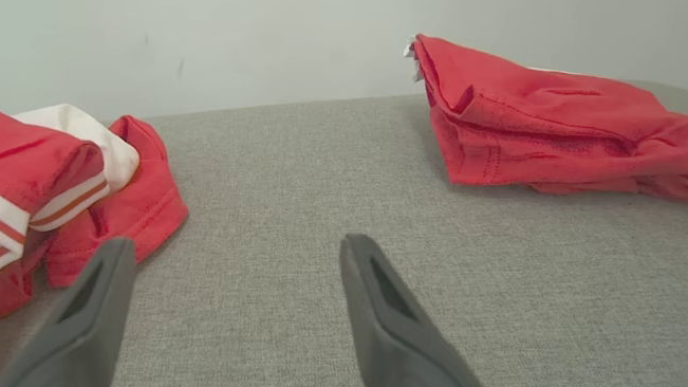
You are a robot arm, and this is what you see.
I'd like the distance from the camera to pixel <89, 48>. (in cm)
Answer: 57.4 centimeters or so.
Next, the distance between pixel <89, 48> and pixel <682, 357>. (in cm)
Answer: Estimated: 60.3 centimeters.
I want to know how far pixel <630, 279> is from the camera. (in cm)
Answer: Around 24.8 centimeters.
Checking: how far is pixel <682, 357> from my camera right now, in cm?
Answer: Its depth is about 21.3 centimeters.
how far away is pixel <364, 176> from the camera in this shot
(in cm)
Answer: 32.4 centimeters or so.
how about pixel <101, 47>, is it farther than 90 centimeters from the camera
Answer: nope
